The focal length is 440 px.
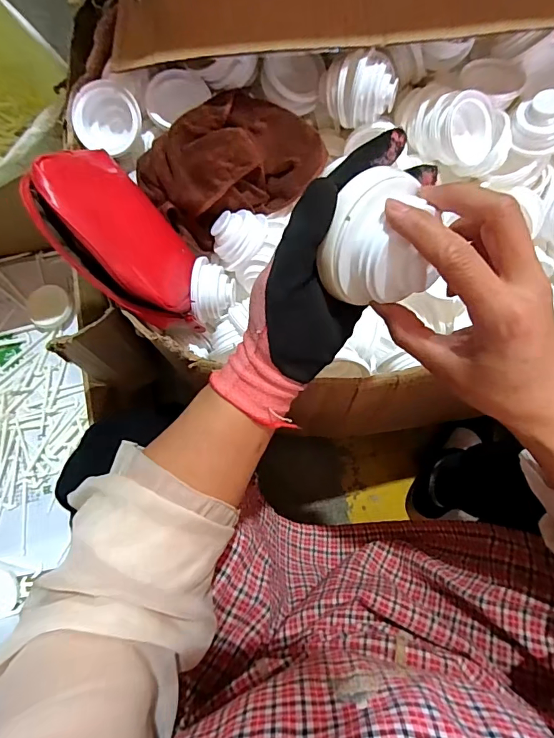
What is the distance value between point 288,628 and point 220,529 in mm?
158

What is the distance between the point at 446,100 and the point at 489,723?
0.545m

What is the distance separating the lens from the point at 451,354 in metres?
0.248

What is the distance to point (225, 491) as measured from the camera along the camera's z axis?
306 mm

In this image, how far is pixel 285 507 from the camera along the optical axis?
0.749 metres

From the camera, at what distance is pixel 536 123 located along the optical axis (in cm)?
47.8

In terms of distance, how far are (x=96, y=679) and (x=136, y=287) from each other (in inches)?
12.03

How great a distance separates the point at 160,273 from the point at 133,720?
1.161 ft

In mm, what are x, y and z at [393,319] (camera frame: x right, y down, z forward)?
(72, -30, 269)

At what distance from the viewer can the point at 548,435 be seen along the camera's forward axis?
25.4 centimetres

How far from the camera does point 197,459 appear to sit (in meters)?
0.290

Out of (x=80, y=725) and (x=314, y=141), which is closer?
(x=80, y=725)

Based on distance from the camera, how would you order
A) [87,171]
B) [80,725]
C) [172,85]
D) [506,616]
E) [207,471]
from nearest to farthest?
[80,725], [207,471], [506,616], [87,171], [172,85]

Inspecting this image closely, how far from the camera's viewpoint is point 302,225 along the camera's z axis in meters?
0.242

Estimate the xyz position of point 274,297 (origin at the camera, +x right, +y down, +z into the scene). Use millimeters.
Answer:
(-1, -40, 251)

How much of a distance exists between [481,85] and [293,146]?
24.0 centimetres

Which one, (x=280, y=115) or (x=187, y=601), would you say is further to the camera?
(x=280, y=115)

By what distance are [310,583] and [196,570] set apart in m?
0.239

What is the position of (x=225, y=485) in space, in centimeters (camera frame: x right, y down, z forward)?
(-3.5, 8.1, 30.4)

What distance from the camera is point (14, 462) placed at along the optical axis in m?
0.783

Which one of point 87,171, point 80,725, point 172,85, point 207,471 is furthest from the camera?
point 172,85

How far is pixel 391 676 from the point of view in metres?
0.271

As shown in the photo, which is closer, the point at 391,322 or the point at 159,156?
the point at 391,322
